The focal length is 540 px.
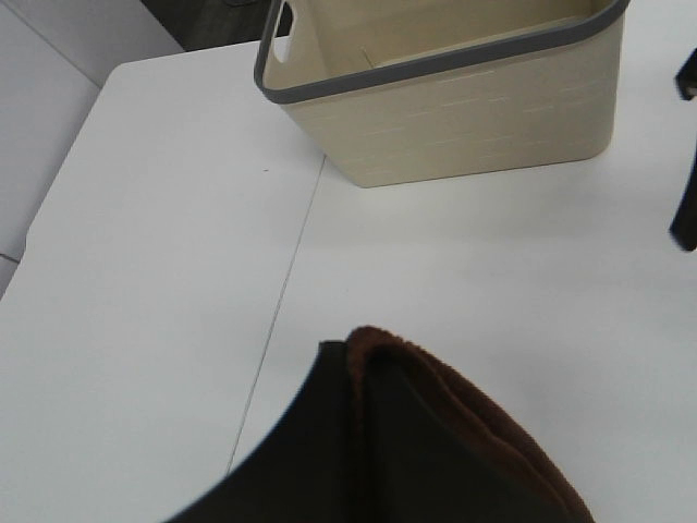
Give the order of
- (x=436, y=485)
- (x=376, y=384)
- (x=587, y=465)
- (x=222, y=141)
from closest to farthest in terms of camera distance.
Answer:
(x=436, y=485) < (x=376, y=384) < (x=587, y=465) < (x=222, y=141)

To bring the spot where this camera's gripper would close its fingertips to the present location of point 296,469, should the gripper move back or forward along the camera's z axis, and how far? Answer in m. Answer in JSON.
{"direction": "back", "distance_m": 0.050}

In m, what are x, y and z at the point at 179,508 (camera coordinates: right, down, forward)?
(-0.190, 0.306, 0.615)

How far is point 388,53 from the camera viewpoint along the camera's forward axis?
767 mm

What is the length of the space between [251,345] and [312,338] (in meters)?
0.087

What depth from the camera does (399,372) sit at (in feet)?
0.327

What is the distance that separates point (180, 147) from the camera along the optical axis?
3.011 feet

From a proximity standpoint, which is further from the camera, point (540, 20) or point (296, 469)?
point (540, 20)

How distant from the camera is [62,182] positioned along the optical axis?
1027mm

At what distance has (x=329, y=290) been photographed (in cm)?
65.8

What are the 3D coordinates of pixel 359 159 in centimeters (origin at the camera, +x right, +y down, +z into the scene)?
(1.6, -9.3, 63.6)

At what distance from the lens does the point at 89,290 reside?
0.851 m

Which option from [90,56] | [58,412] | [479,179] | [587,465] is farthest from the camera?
[90,56]

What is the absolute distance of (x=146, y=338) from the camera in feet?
2.474

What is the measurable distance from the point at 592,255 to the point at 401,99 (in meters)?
0.247

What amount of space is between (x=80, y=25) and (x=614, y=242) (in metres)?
1.115

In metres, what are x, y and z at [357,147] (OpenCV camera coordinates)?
(0.013, -0.103, 0.613)

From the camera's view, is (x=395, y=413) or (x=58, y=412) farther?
(x=58, y=412)

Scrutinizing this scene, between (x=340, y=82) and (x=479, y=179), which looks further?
(x=479, y=179)

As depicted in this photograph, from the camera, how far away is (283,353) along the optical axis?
2.120 feet

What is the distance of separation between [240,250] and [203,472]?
0.934 feet

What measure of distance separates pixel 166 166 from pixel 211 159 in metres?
0.098

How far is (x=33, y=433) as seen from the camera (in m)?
0.765

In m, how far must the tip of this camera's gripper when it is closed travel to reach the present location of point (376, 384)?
0.027

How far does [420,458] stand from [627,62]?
2.204ft

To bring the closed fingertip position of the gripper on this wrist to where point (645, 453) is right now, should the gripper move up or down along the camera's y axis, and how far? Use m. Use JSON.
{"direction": "down", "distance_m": 0.148}

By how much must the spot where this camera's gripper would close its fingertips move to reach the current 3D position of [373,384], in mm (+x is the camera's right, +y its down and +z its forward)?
(5, -6, -26)
